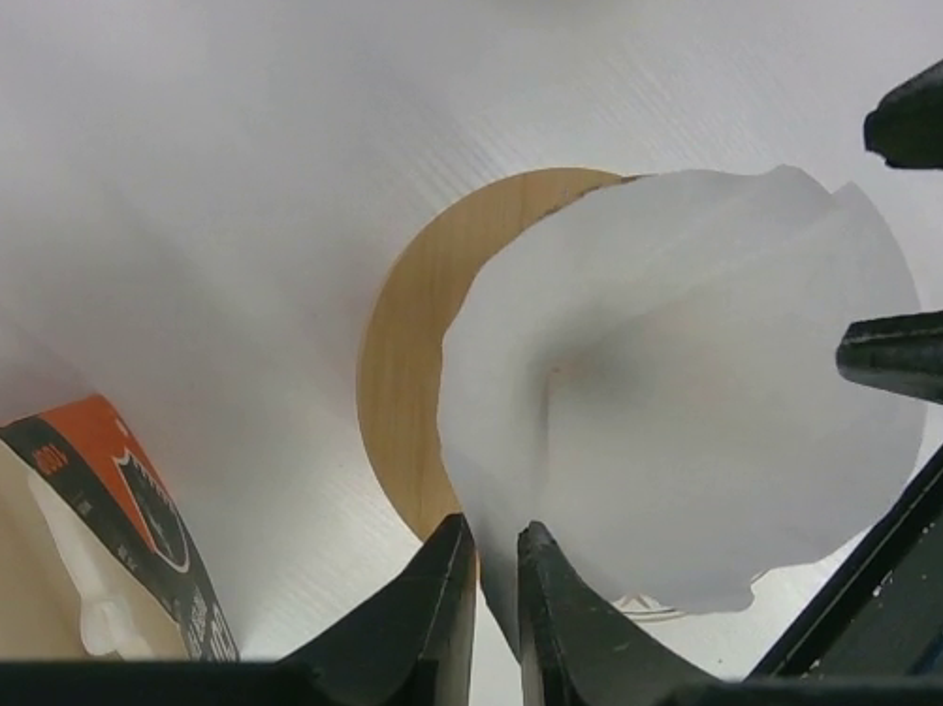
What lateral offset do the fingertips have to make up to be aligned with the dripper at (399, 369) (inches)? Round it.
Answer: Left by 1 in.
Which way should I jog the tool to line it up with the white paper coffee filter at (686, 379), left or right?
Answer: Right.
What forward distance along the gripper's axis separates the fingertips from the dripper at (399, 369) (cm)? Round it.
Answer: About 5 cm.
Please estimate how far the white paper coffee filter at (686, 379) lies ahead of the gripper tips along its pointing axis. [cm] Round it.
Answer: About 4 cm.
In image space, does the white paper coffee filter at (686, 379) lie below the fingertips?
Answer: No.
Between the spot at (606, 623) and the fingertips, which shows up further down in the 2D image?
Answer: The spot at (606, 623).
